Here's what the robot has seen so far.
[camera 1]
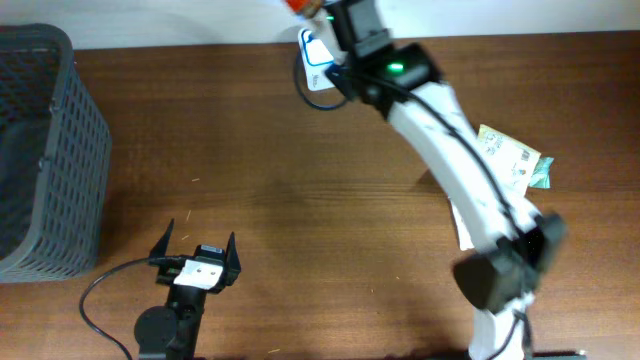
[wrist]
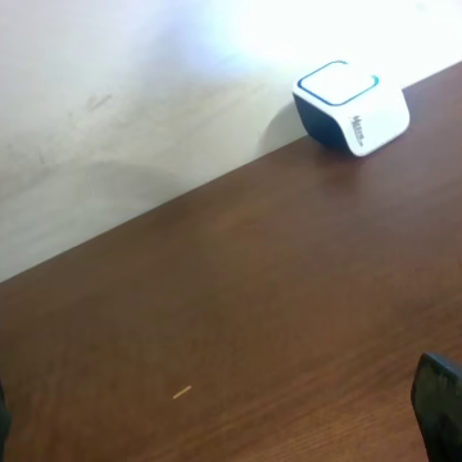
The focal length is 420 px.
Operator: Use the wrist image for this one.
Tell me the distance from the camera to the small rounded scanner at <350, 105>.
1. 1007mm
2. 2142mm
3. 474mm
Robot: 3
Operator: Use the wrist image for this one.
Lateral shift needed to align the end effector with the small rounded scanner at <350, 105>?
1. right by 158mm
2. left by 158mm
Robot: 1
